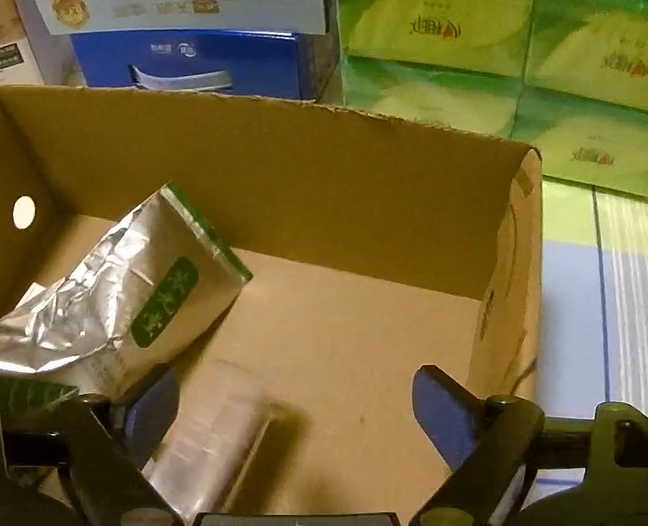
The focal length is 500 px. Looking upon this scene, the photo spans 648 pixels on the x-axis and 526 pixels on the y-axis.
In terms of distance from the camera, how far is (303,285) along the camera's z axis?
325 millimetres

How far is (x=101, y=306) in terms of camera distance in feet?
0.846

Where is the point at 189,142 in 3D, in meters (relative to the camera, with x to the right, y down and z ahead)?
(-0.074, -0.067, 0.270)

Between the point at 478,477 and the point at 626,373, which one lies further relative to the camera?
the point at 626,373

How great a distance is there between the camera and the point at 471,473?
0.071 meters

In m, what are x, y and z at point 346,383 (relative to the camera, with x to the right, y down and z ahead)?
(0.013, 0.069, 0.287)

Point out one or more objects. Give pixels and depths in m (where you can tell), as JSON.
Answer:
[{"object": "carton", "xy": [187, 161], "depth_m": 0.282}, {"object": "clear packet", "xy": [208, 447]}]

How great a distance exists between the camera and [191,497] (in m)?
0.240

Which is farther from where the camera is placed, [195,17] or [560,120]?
[195,17]

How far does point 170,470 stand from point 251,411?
0.186 ft

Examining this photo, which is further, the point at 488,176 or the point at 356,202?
the point at 356,202

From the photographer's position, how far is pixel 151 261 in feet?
0.898

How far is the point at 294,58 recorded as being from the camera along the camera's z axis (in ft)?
1.218

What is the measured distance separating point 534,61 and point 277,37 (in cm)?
18.9

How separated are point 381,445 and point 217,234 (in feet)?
0.559

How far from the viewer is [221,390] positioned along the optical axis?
0.933ft

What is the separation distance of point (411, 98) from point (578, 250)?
16.4cm

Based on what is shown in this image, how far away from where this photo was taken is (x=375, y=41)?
0.328 metres
